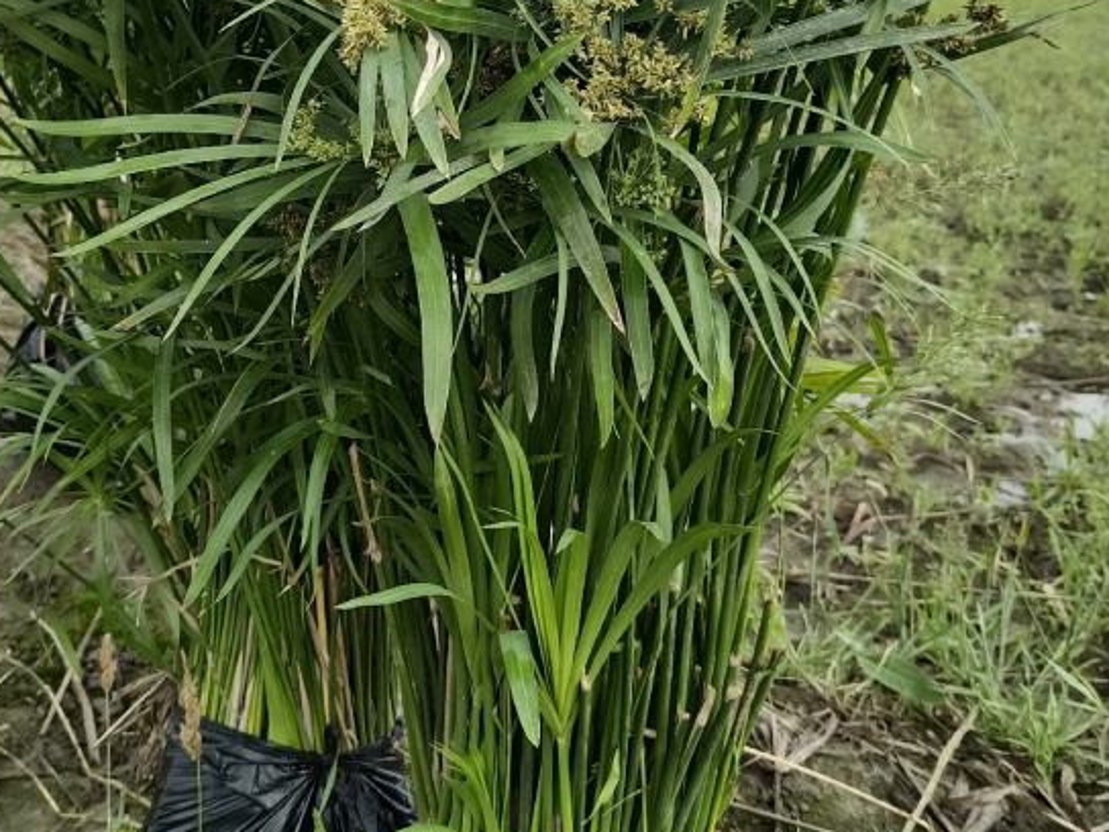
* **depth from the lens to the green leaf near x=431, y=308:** 0.975 metres
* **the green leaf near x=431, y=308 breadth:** 0.016 metres
